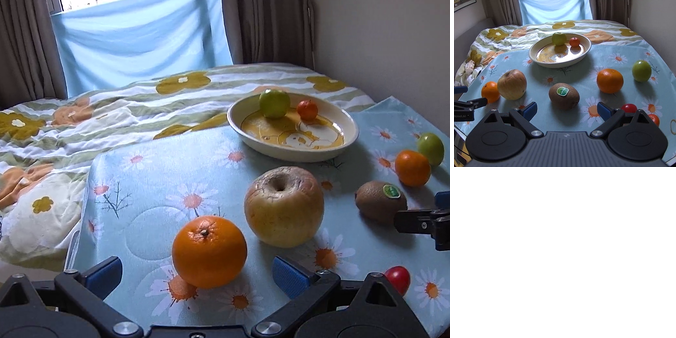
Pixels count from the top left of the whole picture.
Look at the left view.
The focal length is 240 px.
Input: Give your best guess for how wide the large orange at [210, 252] is.
Output: 2.3 inches.
Input: What's nearer the camera in this picture, the flowered quilt at [39, 141] or the large orange at [210, 252]?
Output: The large orange.
Input: Nearer to camera: the small mandarin at [307, 109], or the wrinkled yellow apple at [284, 206]?
Output: The wrinkled yellow apple.
Input: Which is closer to the camera if you compare the green apple at [275, 103] and the red fruit at [398, 278]?
Output: The red fruit.
